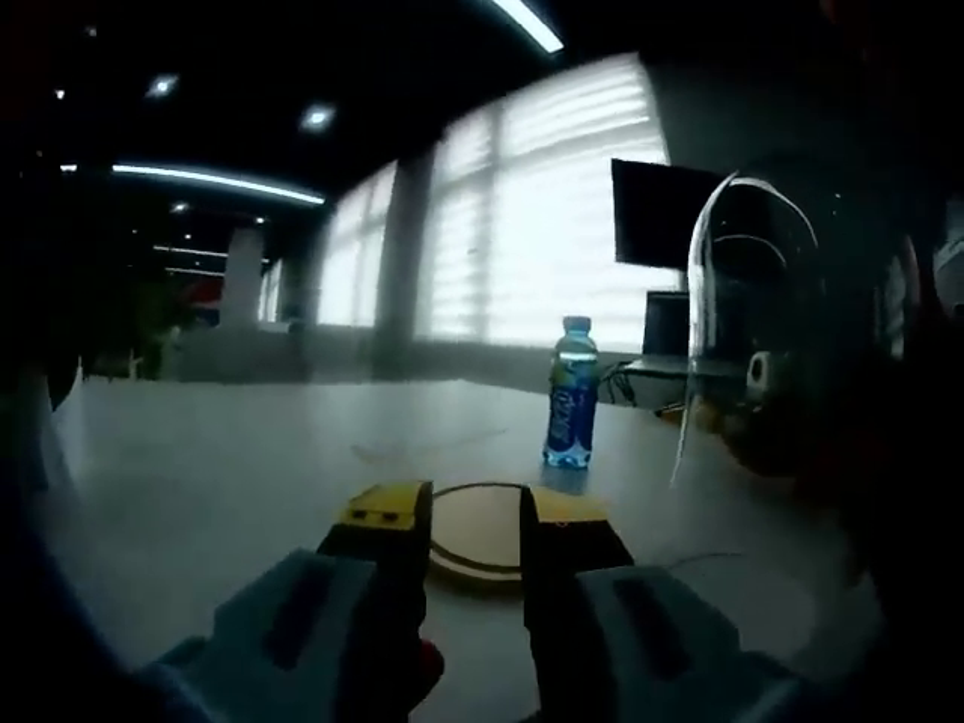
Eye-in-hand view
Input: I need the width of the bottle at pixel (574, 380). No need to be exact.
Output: About 7 centimetres
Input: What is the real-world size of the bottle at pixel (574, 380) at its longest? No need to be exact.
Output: About 21 centimetres
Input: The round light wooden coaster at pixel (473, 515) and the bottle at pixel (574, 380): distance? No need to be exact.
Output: About 23 centimetres
